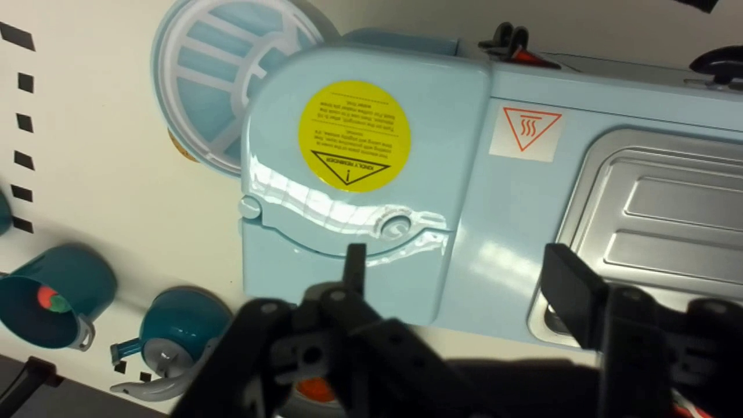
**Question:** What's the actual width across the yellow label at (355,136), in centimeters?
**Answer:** About 6.5 cm

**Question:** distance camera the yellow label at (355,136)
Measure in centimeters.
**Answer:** About 24.2 cm

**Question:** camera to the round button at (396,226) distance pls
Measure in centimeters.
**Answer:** About 26.4 cm

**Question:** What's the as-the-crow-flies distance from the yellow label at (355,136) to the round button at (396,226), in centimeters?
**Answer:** About 6.1 cm

